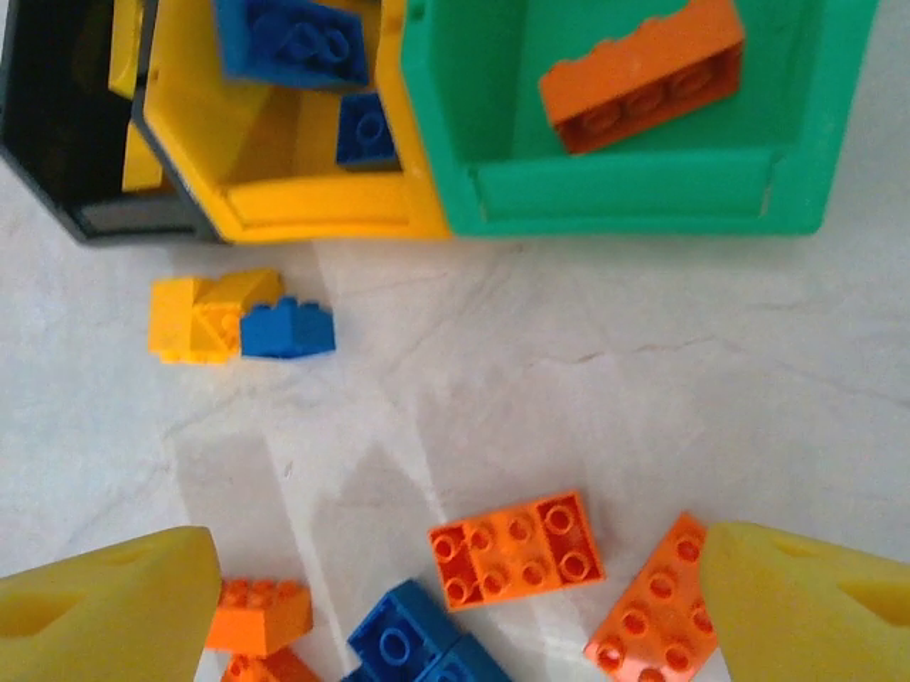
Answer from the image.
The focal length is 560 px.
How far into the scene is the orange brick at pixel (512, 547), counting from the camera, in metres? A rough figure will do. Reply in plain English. In this image, the depth of the orange brick at pixel (512, 547) is roughly 0.21 metres.
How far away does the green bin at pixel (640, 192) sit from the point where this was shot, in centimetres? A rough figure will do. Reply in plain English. Seen from the camera, the green bin at pixel (640, 192) lies at a depth of 18 centimetres.
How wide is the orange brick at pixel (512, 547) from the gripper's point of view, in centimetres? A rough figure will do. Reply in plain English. The real width of the orange brick at pixel (512, 547) is roughly 3 centimetres.
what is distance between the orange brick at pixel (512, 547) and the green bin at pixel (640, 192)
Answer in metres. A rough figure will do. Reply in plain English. Between the orange brick at pixel (512, 547) and the green bin at pixel (640, 192), the distance is 0.13 metres.
